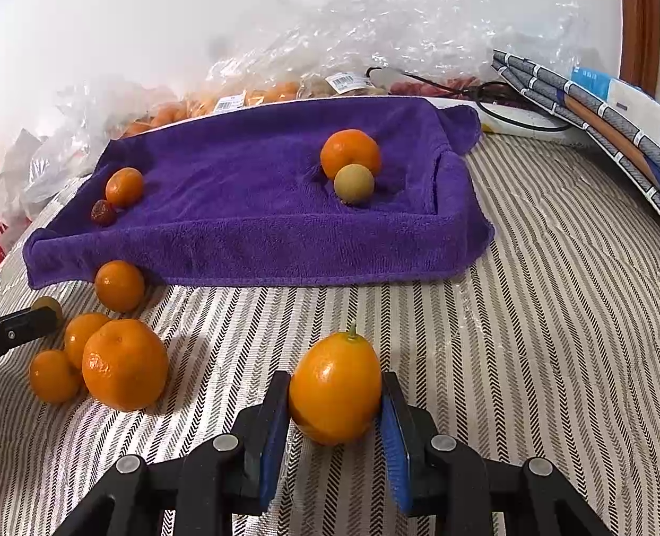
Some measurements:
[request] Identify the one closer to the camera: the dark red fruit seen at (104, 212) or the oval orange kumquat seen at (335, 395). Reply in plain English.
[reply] Depth-wise, of the dark red fruit seen at (104, 212) and the oval orange kumquat seen at (335, 395), the nearer is the oval orange kumquat.
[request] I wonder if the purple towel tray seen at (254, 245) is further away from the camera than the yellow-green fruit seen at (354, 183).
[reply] nope
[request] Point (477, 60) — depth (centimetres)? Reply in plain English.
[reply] Point (477, 60) sits 28.1 centimetres from the camera.
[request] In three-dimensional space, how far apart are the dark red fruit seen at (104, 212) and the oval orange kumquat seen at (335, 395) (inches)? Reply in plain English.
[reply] The vector from the dark red fruit seen at (104, 212) to the oval orange kumquat seen at (335, 395) has a length of 10.5 inches.
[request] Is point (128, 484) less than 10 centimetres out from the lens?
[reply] yep
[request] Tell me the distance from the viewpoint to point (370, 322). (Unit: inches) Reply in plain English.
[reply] Point (370, 322) sits 5.8 inches from the camera.
